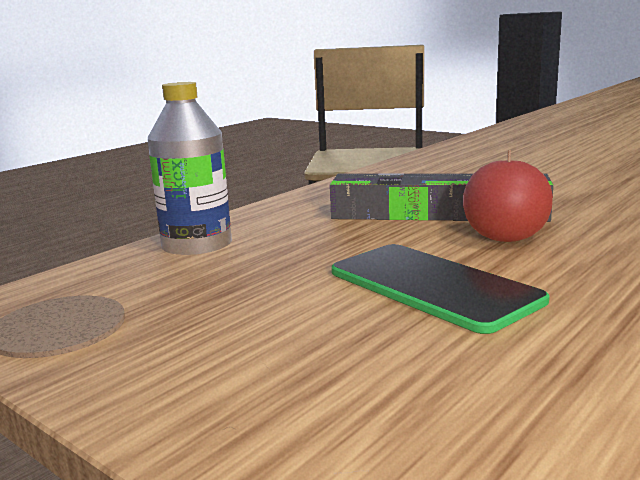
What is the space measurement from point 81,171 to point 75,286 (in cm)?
447.9

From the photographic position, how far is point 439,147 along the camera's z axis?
1018 millimetres

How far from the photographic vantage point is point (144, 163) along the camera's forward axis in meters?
4.902

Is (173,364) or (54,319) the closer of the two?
(173,364)

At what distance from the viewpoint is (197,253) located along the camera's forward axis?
606mm

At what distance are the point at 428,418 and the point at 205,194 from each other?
0.322 meters

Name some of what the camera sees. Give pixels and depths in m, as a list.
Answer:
- coaster [59, 326]: 0.465 m

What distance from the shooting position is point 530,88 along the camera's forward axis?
10.908ft

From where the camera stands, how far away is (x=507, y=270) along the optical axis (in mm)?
535

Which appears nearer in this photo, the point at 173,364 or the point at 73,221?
the point at 173,364

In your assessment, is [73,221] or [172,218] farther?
[73,221]

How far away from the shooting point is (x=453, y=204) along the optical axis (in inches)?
25.96

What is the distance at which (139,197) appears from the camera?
12.979 ft

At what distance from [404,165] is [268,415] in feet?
1.987

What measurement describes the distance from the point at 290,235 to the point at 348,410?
307 millimetres

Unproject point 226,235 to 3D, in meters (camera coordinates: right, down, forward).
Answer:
(-0.087, -0.004, 0.622)

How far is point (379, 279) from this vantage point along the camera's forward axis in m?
0.508

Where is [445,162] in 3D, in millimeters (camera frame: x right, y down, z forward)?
(172, -106, 917)
